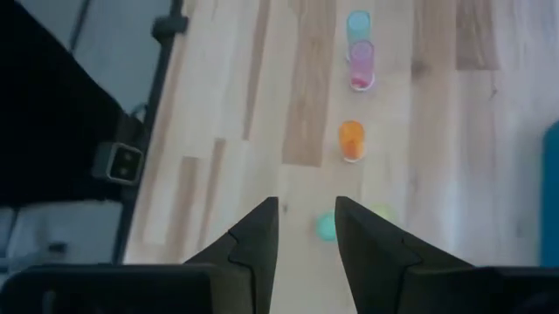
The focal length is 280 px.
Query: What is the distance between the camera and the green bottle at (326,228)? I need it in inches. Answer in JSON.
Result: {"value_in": 9.2}
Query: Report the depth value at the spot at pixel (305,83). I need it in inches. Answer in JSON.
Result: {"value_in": 13.3}
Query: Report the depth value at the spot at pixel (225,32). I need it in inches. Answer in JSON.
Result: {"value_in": 15.3}
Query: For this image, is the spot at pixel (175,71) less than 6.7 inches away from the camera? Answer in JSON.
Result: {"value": false}
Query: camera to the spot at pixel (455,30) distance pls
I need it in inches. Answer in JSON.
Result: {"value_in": 12.0}
